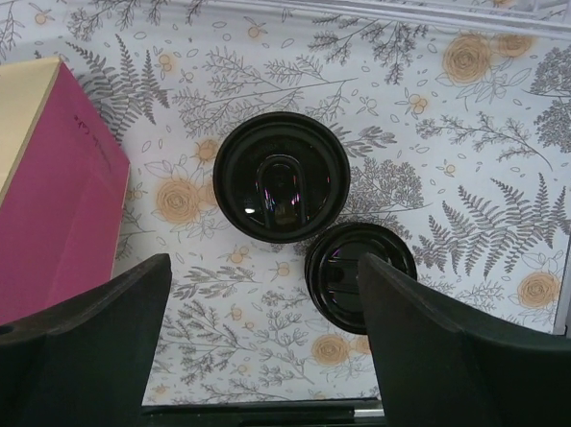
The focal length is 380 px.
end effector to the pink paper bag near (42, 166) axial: 8 centimeters
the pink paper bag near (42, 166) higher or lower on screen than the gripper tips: higher
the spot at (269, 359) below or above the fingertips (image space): below
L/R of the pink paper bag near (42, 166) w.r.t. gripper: left
